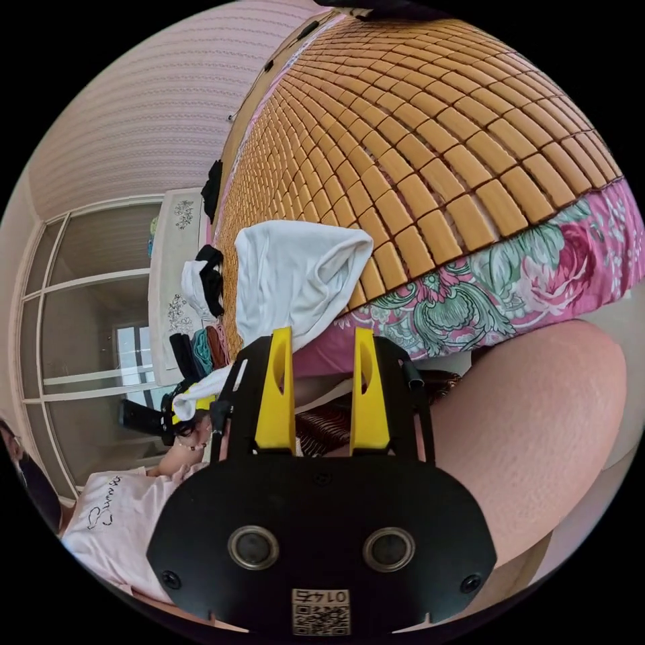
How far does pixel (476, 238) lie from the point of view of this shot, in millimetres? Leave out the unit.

94

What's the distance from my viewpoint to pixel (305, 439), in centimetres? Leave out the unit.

38.5

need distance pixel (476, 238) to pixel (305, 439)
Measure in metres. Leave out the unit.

0.452

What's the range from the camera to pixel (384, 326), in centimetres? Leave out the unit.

17.6

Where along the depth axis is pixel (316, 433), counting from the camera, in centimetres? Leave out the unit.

38.7

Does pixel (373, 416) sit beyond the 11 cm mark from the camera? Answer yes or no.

no

